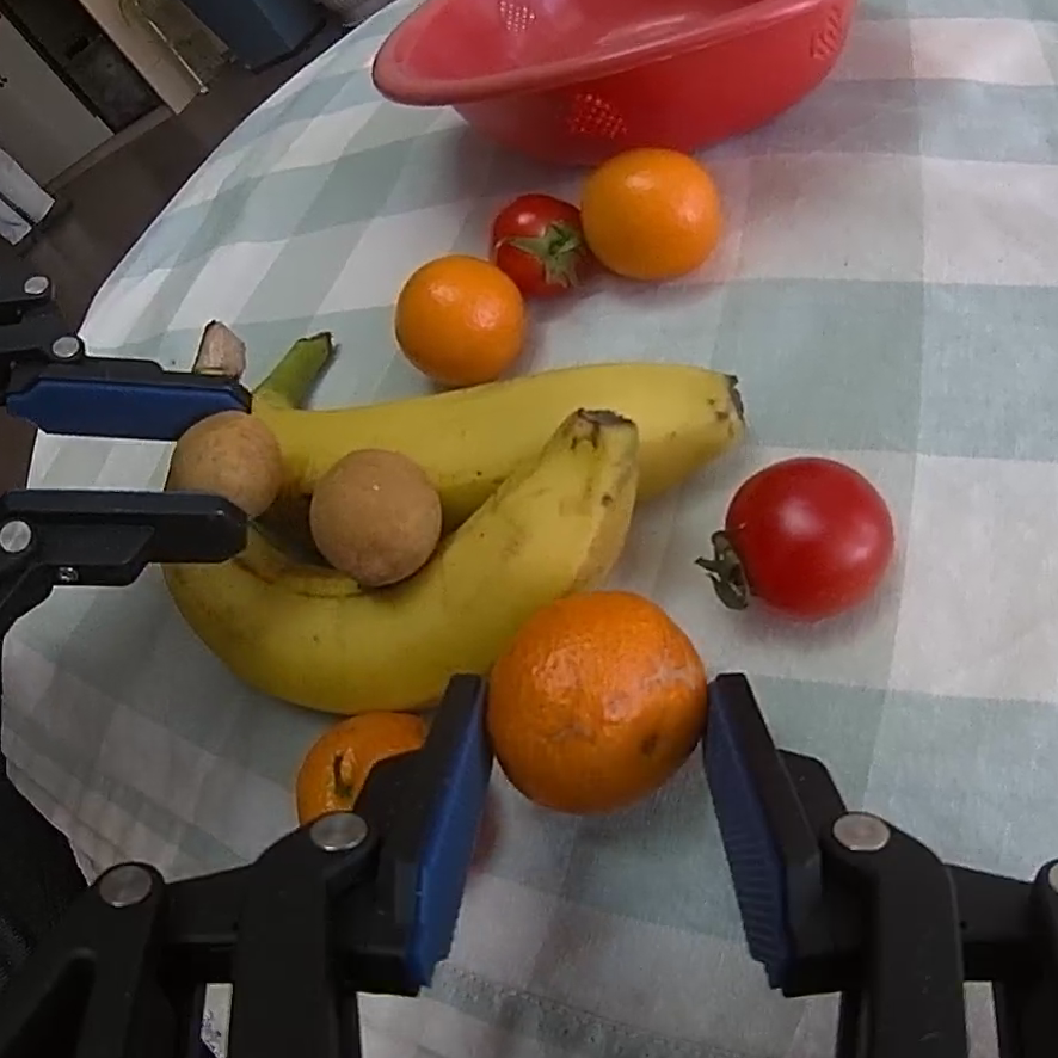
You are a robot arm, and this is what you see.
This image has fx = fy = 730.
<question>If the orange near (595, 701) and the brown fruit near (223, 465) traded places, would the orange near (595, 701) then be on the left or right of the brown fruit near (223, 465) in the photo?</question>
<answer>left</answer>
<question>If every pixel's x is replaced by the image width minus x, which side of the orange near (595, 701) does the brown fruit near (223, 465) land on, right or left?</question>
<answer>right</answer>
